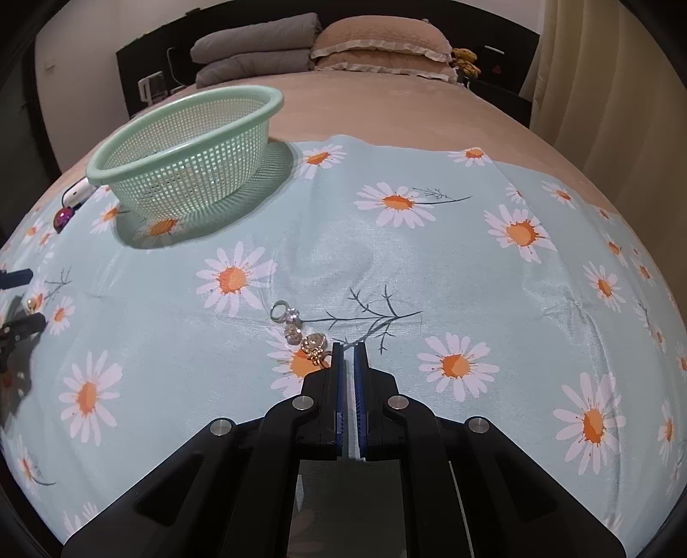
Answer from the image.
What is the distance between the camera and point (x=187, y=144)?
13.2 cm.
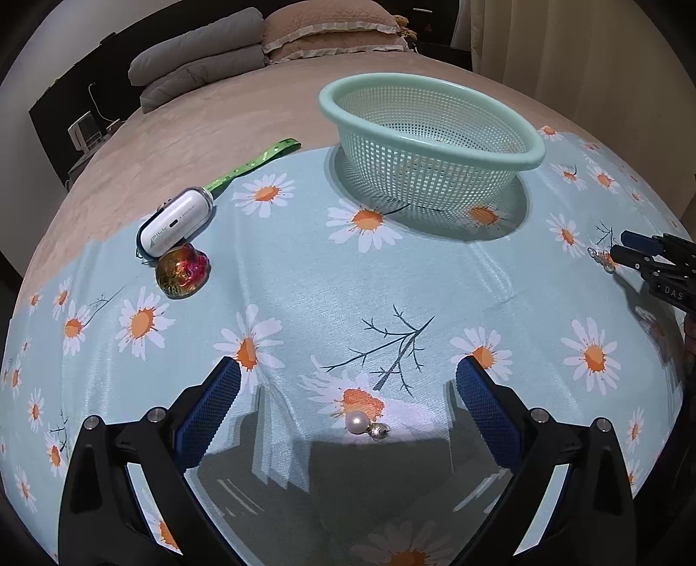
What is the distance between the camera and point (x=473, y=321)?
15.6 cm.
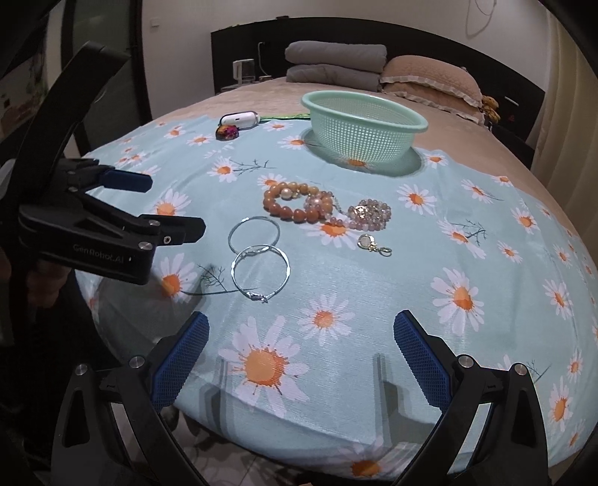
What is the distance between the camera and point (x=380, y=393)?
11.9 cm.
